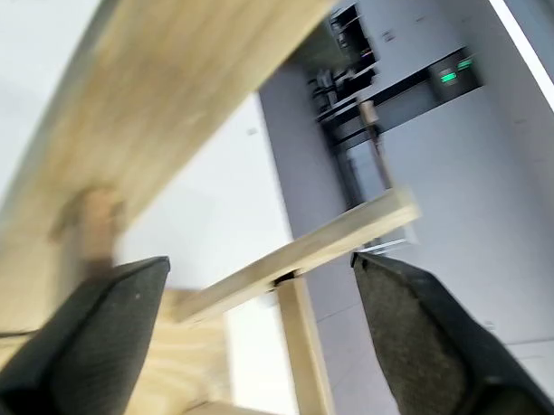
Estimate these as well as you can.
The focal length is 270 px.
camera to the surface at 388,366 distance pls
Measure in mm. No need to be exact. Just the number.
74
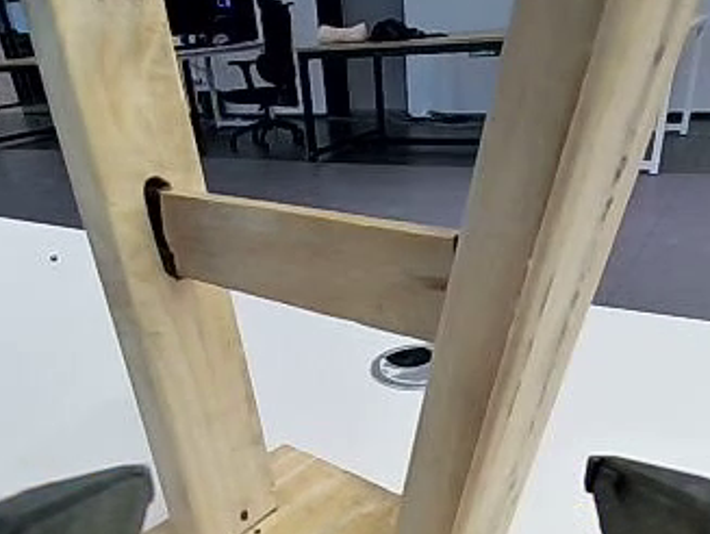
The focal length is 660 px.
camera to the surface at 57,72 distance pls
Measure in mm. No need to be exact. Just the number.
183
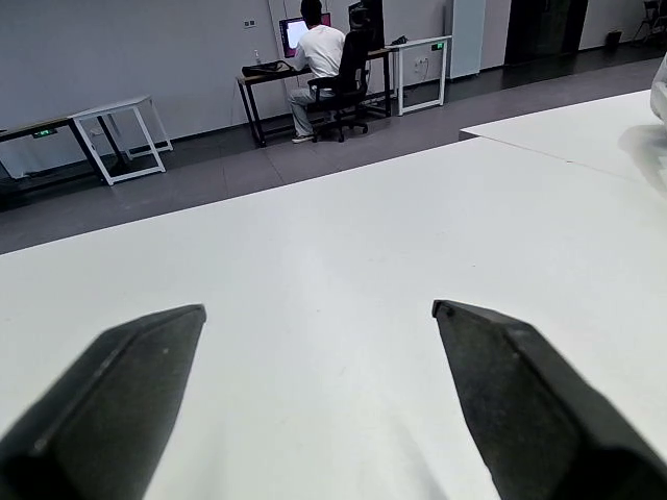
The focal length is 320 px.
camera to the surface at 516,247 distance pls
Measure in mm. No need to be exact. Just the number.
223
